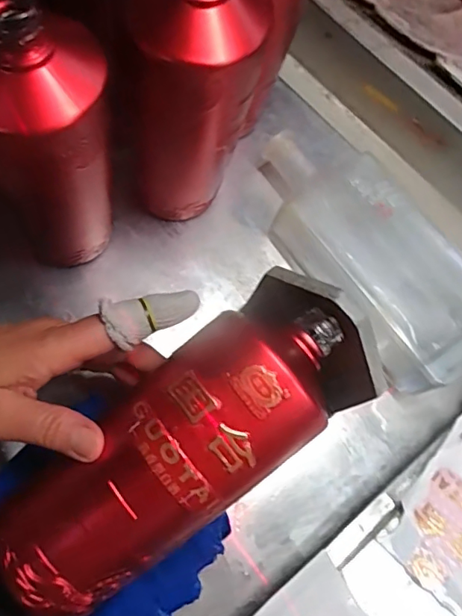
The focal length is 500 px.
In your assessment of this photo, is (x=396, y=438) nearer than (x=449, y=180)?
Yes

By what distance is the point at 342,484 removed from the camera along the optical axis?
39.2cm

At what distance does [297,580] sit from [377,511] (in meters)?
0.075

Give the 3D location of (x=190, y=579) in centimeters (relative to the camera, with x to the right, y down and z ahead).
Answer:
(-2.9, 16.5, 31.3)

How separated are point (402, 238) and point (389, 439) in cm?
15.0

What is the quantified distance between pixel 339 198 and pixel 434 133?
0.507ft

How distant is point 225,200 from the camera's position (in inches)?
17.55

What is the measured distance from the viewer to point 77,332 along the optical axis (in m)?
0.263

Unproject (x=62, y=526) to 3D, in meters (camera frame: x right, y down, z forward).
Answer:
(-0.090, 0.113, 0.254)

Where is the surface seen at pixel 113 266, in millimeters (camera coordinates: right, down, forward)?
(-102, -36, 412)

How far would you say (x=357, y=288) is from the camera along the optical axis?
1.275 ft

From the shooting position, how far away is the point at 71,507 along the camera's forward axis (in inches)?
10.22

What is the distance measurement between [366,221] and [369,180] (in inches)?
1.49

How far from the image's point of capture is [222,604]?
350 millimetres

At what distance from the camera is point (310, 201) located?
0.396 meters

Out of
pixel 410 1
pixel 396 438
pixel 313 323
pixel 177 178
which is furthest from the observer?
pixel 410 1

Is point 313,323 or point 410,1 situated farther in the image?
point 410,1

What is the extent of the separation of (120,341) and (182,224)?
189 millimetres

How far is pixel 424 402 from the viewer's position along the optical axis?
42.1 centimetres

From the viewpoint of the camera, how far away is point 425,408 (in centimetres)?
42.1

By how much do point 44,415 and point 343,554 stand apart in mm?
223

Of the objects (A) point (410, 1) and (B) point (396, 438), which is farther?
(A) point (410, 1)

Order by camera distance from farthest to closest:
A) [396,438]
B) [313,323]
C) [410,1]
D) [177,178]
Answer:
[410,1] > [396,438] > [177,178] > [313,323]
